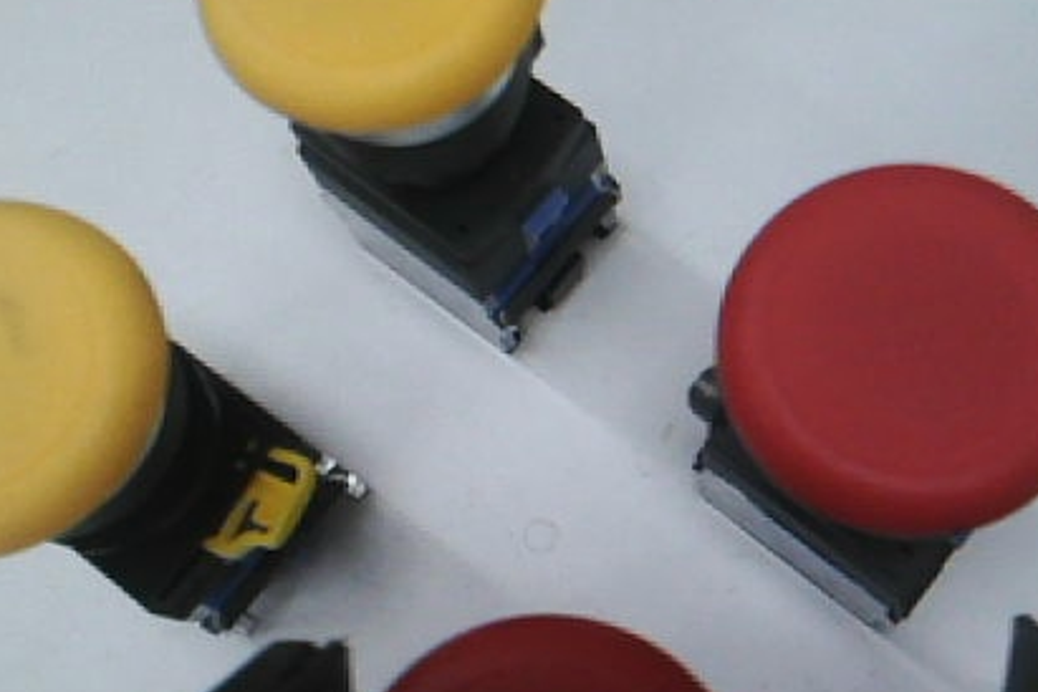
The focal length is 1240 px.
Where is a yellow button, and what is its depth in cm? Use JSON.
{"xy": [18, 354], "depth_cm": 12.6}
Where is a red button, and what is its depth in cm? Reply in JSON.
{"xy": [915, 347], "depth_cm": 12.1}
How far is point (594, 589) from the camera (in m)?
0.192
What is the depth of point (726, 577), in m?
0.192
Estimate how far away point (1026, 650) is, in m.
0.119
